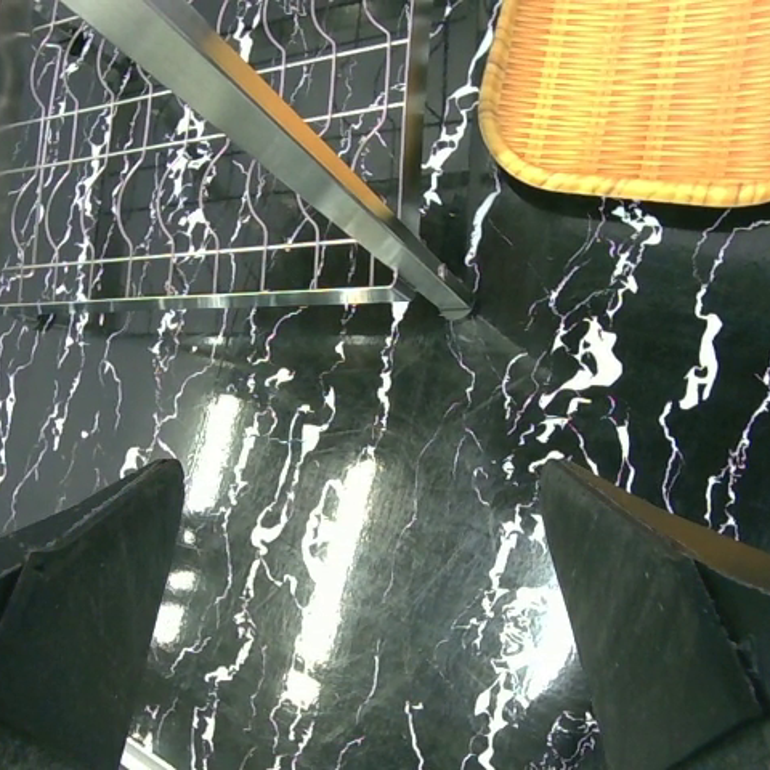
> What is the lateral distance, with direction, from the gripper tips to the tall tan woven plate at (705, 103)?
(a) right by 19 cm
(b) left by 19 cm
(a) right by 19 cm
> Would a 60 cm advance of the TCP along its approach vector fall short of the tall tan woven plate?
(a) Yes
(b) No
(b) No
